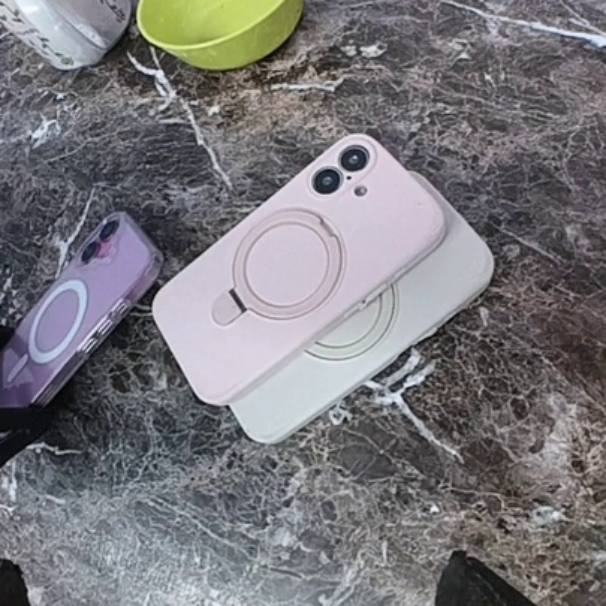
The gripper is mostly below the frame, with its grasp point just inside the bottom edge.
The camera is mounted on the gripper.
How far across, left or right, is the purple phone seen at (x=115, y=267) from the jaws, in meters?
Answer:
left by 0.068
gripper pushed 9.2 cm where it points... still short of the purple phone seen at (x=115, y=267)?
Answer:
Yes
